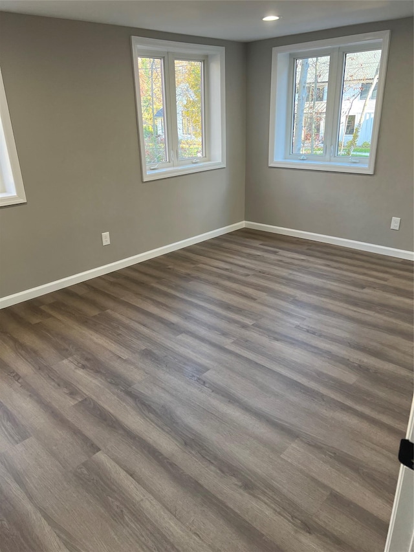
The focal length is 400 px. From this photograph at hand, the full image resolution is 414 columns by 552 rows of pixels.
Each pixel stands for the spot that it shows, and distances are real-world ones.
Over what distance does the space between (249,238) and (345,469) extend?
3.49 m

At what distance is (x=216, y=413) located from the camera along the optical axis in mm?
2107

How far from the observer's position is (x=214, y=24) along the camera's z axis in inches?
138

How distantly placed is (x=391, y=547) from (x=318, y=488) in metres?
0.92

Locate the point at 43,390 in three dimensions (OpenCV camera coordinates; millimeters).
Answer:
(-954, 668, 2332)

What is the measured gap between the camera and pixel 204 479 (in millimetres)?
1732

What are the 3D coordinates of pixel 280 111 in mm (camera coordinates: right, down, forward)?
(867, -1941, 4719)

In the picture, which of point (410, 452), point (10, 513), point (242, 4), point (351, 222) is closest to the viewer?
point (410, 452)

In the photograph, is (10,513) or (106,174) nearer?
(10,513)

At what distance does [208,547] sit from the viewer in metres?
1.46

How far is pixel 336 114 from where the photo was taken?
433cm

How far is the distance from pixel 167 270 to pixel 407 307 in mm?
2206

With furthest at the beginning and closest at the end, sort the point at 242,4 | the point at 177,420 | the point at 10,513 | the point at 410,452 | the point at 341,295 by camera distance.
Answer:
the point at 341,295, the point at 242,4, the point at 177,420, the point at 10,513, the point at 410,452

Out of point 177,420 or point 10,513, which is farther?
point 177,420

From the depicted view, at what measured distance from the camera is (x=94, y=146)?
360cm

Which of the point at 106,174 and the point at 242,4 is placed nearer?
the point at 242,4

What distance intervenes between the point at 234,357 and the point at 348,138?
3.02m

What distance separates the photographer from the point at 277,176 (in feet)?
16.1

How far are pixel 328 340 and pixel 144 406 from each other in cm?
135

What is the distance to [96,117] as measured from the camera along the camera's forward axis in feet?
11.6

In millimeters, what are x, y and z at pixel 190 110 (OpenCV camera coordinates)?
(-187, -1870, 4527)

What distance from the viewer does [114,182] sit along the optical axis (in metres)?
3.82

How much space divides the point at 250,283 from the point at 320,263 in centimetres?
91
